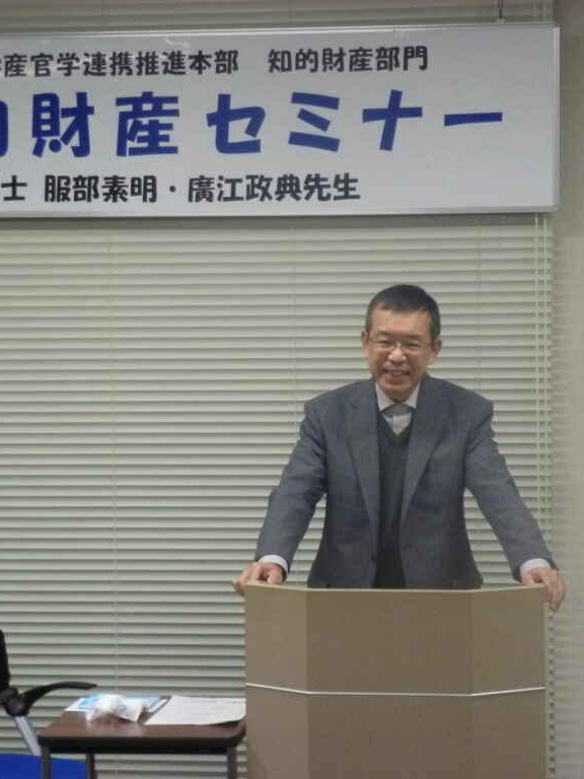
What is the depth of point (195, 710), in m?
4.94
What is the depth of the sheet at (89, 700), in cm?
505.0
